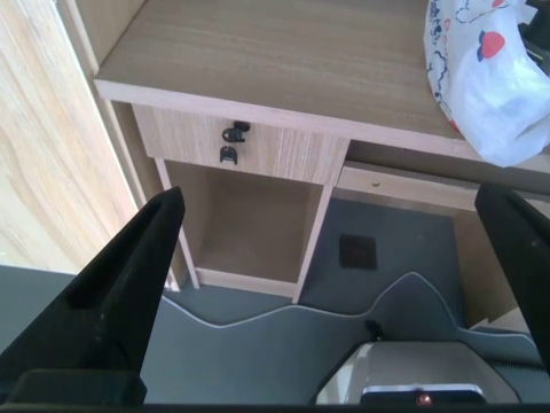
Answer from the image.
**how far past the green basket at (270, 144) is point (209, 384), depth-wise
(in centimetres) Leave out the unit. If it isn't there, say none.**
none

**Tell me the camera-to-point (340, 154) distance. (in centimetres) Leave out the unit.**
51.5

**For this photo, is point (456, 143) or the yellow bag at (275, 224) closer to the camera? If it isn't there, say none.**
none

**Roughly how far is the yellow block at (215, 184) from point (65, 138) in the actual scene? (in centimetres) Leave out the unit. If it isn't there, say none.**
none

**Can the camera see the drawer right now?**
yes

